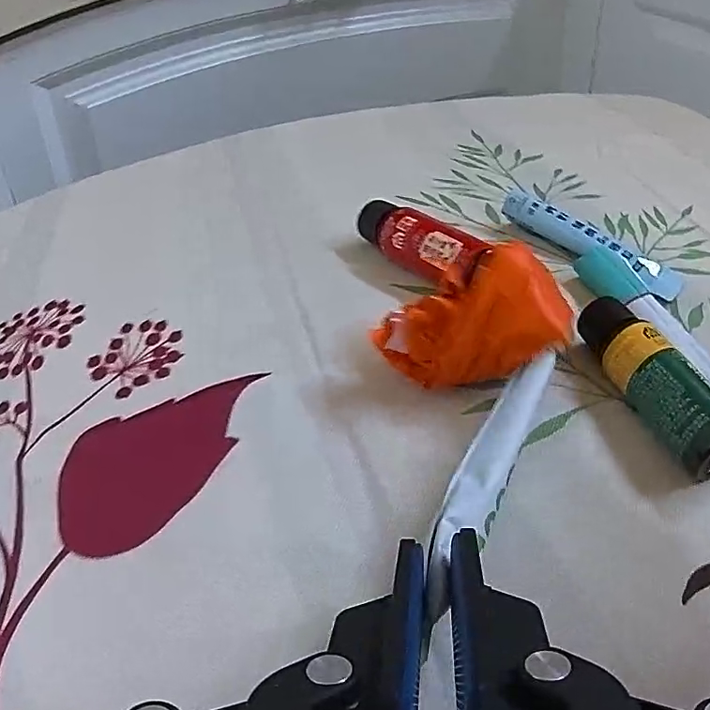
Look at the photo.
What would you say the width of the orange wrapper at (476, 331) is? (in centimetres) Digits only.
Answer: 3.4
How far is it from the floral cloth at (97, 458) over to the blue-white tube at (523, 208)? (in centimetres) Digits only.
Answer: 20.0
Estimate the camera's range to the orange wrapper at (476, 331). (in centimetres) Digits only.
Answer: 16.9
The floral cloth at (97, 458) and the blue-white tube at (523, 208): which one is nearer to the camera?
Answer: floral cloth
